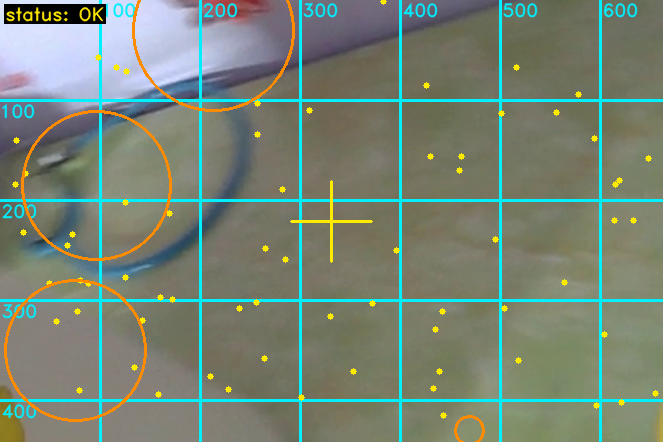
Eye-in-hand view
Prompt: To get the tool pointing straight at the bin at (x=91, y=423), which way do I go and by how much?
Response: To point right at the bin at (x=91, y=423), I need to shift 3.6 in left and 4.9 in down.

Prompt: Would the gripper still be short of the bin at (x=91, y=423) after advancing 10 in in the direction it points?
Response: No

